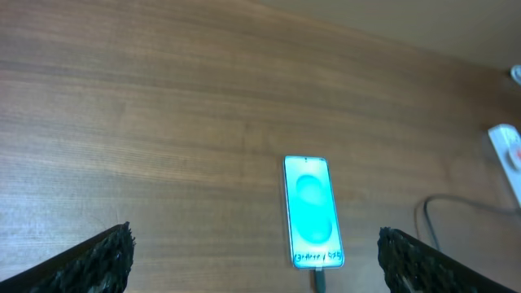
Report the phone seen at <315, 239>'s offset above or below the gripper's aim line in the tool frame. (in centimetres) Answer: down by 18.1
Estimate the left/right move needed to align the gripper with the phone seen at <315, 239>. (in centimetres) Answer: right by 6.9
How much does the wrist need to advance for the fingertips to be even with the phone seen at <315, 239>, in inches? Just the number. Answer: 7.0
